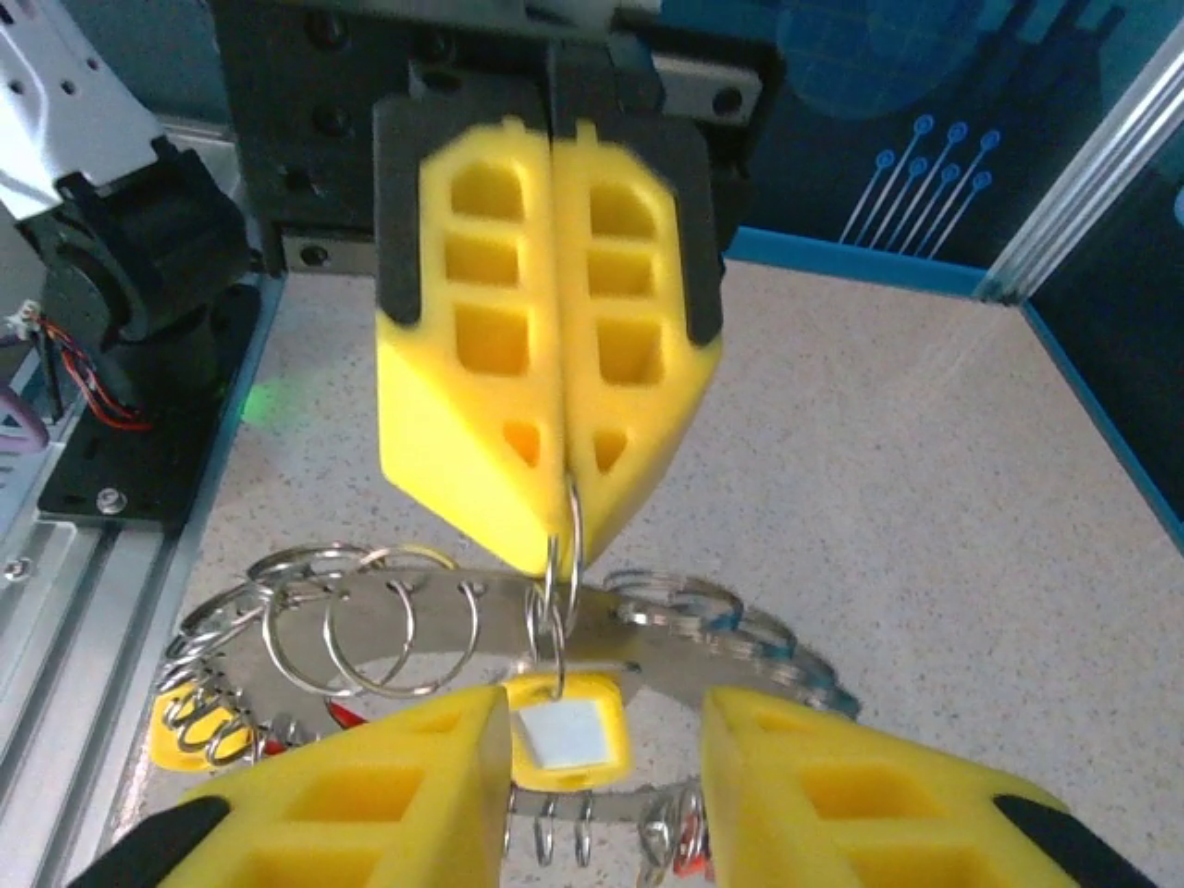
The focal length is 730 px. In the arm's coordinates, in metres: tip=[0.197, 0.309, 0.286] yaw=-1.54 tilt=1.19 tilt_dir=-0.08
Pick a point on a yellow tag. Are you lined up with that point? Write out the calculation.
Yellow tag: pixel (574, 739)
Where the gripper would land, going straight down: (565, 777)
Offset right in the image ≈ 0.001 m
Offset up in the image ≈ 0.005 m
Image right, in the arm's axes = (cos(yaw), sin(yaw)) = (cos(-1.54), sin(-1.54)) = (0.031, -1.000)
Image up, in the arm's axes = (-sin(yaw), cos(yaw)) = (1.000, 0.031)
Move = offset right × image right + offset up × image up = 0.001 × (0.031, -1.000) + 0.005 × (1.000, 0.031) = (0.005, -0.001) m
New position = tip + move = (0.197, 0.309) + (0.005, -0.001) = (0.202, 0.308) m
Length of the move = √(0.005² + (-0.001)²) = 0.005 m
Lined up (within 0.02 m)? 0.005 < 0.02, so yes
